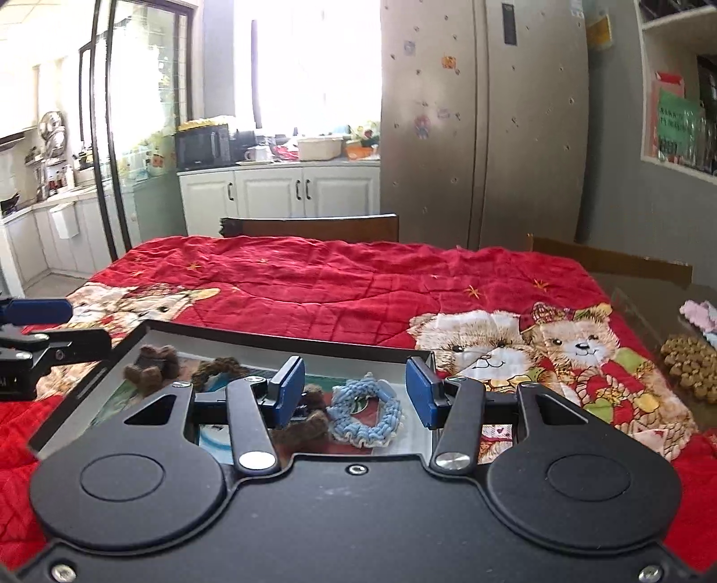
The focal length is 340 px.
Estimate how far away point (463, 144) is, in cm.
122.6
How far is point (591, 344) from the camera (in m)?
0.33
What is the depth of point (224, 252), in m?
0.61
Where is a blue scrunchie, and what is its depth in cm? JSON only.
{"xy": [344, 428], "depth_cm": 23.5}
